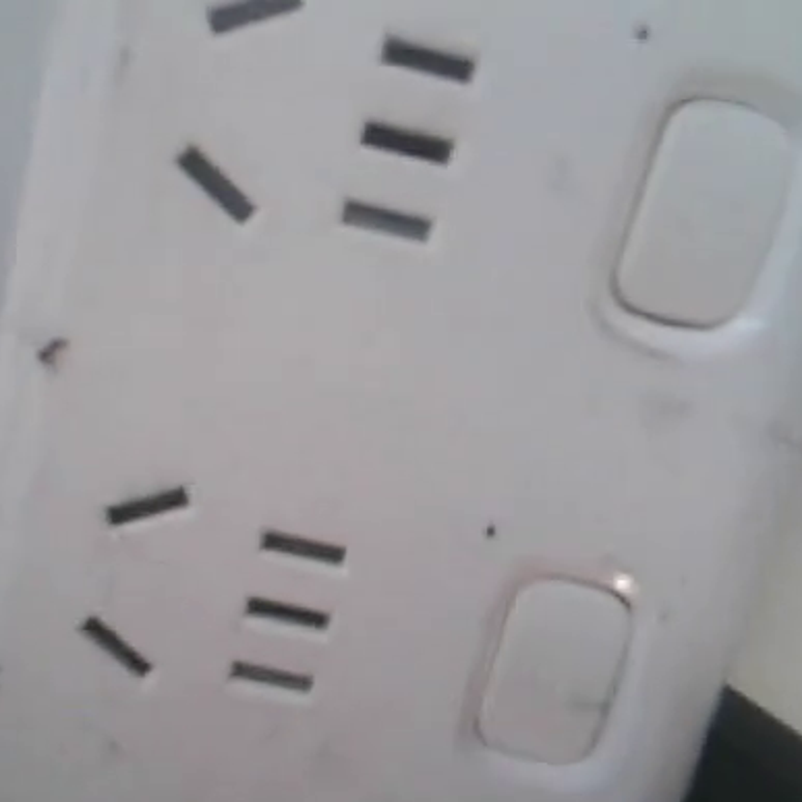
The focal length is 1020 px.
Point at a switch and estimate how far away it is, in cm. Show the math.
Location: (556, 672)
Endpoints: (532, 758), (580, 582)
Size in the image = sqrt((580 - 532)**2 + (758 - 582)**2) = 182 px
Real size ~ 1.5 cm
Depth = focal length * real size / size in the image = 1020 * 1.5 / 182 = 8.4 cm
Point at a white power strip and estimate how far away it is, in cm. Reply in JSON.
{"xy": [432, 320], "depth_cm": 7.6}
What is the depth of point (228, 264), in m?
0.076
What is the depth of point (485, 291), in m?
0.076
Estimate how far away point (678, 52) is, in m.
0.072
